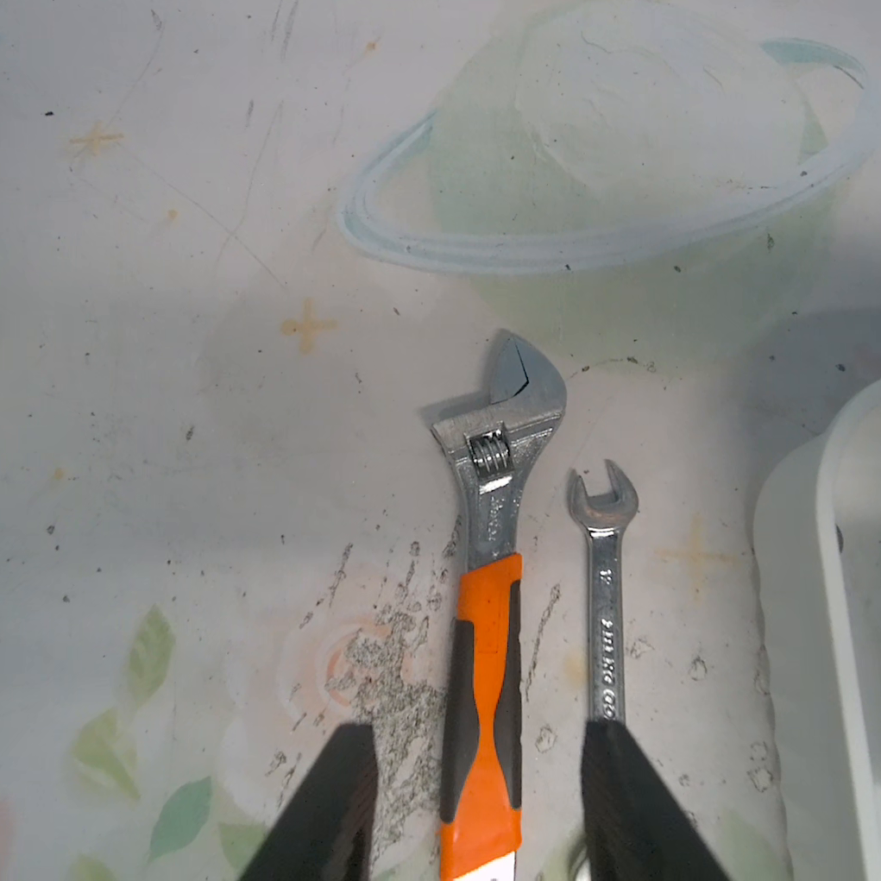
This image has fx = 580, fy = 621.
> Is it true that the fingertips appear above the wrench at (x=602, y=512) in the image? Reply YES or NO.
NO.
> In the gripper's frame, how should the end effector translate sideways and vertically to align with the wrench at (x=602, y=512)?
4.9 cm right, then 5.5 cm down.
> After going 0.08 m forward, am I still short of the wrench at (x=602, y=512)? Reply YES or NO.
YES.
